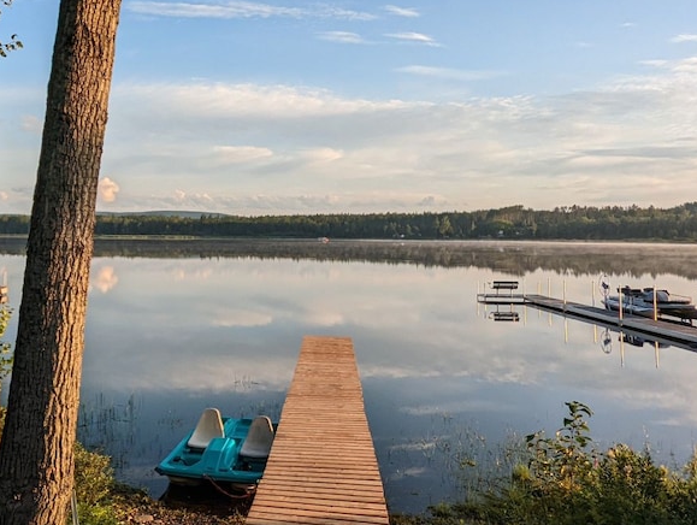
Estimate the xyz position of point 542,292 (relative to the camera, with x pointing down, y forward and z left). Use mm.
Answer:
(1720, 47870, -12803)

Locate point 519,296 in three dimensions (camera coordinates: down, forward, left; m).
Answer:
(1.96, 44.86, -10.59)

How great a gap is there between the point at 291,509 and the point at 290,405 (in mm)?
5294

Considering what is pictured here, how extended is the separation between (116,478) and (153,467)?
0.95 m

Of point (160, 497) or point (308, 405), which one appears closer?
point (160, 497)

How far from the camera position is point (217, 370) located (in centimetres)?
2014

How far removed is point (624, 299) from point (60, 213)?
36.5 meters

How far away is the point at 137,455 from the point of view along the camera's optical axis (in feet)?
41.4

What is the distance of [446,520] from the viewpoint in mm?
10519

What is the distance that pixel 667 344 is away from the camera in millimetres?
29922

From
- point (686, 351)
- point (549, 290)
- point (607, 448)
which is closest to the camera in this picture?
point (607, 448)

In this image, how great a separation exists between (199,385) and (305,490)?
33.4 feet

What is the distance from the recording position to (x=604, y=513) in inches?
243

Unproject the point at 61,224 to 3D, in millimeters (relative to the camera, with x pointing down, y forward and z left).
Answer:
(-273, 4248, 2135)

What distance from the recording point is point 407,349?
2588 centimetres

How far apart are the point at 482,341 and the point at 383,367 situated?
7831 millimetres

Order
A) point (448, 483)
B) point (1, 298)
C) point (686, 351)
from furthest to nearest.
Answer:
point (686, 351)
point (448, 483)
point (1, 298)

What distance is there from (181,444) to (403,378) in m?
10.3

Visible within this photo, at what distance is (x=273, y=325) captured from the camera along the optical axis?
29.6m

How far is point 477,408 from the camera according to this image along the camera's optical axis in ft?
59.3

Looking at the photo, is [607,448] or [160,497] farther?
[607,448]

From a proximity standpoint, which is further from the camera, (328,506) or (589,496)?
(328,506)

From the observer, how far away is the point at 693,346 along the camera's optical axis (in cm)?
2860
